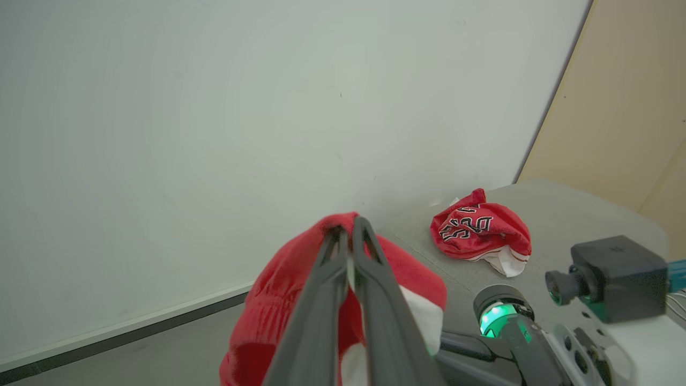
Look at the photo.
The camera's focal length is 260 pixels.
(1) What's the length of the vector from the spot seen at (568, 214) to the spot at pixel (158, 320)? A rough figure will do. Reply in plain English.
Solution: Looks like 1.13 m.
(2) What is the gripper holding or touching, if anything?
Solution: The gripper is holding a piece of red and white fabric.
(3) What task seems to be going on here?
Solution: Picking up or handling cloth items
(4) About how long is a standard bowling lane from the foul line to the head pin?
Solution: 60 feet
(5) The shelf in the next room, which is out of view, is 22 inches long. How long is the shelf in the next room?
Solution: 22 inches
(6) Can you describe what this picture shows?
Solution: A gripper holds red and white cloth in front of a plain pale wall, with another red cloth item with lettering lying on a grey surface and part of some robotic equipment at the right.
